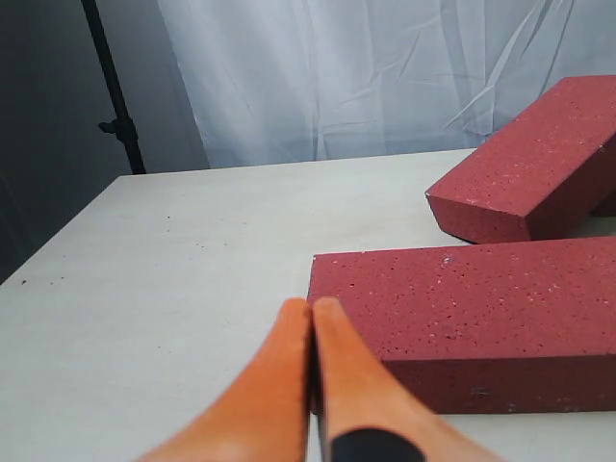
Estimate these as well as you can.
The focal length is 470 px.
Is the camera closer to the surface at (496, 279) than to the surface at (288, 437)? No.
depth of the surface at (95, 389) 37.8cm.
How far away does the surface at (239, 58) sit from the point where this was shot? 71.0cm.
